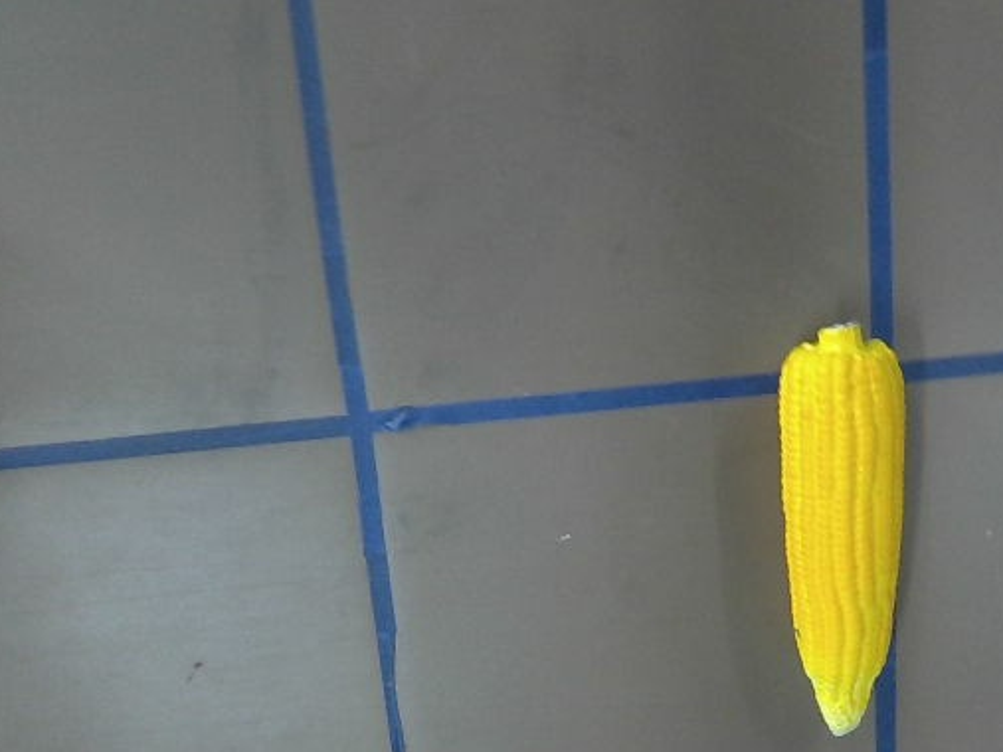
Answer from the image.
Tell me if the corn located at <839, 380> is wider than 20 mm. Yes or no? Yes.
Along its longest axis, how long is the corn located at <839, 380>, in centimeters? 18.7 cm.
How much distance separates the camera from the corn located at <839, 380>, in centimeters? 37.0 cm.
